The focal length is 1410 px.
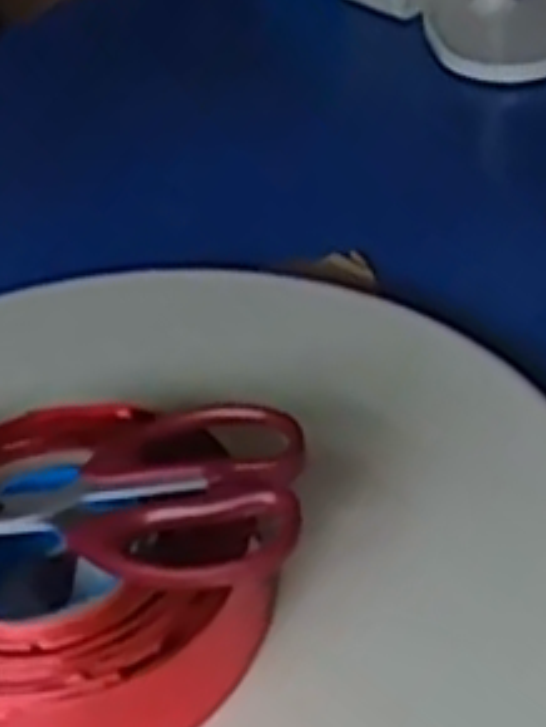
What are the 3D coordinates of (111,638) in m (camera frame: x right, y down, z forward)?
(-0.051, 0.088, 0.461)

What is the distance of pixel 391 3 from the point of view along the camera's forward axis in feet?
3.007

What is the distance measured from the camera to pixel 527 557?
0.510 meters

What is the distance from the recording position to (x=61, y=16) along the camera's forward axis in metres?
1.260

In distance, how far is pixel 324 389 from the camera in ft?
1.962

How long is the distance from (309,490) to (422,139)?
45.5cm

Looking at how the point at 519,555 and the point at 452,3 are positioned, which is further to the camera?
the point at 452,3

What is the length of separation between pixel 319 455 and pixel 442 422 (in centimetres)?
5.2

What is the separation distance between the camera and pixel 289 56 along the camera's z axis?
1021 millimetres

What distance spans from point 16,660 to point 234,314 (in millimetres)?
207

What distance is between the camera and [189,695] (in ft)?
1.522

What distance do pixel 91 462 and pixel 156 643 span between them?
0.085 meters

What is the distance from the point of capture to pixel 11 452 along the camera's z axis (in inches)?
21.27

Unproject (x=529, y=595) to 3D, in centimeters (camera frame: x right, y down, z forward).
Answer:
(9.1, 8.2, 49.7)

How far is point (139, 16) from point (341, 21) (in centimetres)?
27.3

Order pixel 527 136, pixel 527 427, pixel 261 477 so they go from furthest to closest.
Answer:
pixel 527 136, pixel 527 427, pixel 261 477

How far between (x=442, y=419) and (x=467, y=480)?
1.42 inches

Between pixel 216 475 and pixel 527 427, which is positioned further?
pixel 527 427

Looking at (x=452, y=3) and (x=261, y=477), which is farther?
(x=452, y=3)

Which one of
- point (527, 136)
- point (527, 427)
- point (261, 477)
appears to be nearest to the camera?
point (261, 477)

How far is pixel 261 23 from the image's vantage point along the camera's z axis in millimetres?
1035

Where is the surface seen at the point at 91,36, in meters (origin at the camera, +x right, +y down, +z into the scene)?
(-0.155, -0.280, 1.214)

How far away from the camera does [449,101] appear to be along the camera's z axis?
920mm
